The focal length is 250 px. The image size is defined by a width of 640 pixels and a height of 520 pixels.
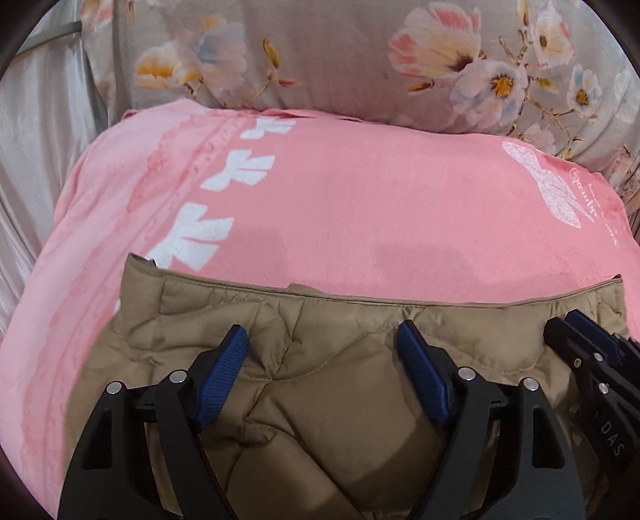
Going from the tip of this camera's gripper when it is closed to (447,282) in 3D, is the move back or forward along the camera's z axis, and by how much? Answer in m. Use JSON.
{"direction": "forward", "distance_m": 0.079}

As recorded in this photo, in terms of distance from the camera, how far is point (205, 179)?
32.8 cm

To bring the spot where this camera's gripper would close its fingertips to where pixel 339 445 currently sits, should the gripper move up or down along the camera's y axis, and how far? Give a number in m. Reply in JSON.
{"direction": "down", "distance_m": 0.040}

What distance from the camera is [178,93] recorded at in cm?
40.8

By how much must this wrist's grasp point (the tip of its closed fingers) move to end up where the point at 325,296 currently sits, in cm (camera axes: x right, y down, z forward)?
(0.3, -1.5, 0.2)

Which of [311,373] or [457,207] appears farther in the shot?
[457,207]

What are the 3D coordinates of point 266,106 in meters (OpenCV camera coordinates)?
(-0.120, -0.342, 0.467)

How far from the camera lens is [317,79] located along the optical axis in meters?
0.392

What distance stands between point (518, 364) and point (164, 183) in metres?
0.457

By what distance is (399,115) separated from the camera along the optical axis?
0.443 metres

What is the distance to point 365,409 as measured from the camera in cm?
8.6

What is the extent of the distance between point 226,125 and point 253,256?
33.4 centimetres

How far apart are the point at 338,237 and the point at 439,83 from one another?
1.283 feet

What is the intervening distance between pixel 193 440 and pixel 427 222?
0.928 feet

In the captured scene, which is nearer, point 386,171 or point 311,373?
point 311,373

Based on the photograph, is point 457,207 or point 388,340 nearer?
point 388,340

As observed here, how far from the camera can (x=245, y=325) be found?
0.122m

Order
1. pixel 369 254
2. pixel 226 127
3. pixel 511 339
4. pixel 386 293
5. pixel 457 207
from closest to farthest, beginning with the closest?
pixel 511 339, pixel 386 293, pixel 369 254, pixel 457 207, pixel 226 127

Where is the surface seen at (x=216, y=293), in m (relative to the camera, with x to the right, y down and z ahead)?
(-0.059, 0.020, 0.132)

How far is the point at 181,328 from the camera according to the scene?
0.118 meters

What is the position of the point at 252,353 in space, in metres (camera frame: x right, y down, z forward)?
(-0.034, 0.047, 0.115)

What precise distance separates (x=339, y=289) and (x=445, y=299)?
3.77 inches

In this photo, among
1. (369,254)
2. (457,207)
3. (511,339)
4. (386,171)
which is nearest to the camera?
(511,339)

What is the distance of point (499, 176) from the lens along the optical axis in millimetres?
322

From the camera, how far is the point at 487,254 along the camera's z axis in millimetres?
229

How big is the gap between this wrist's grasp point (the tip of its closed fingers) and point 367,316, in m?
0.026

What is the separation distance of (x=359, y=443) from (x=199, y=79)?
0.637m
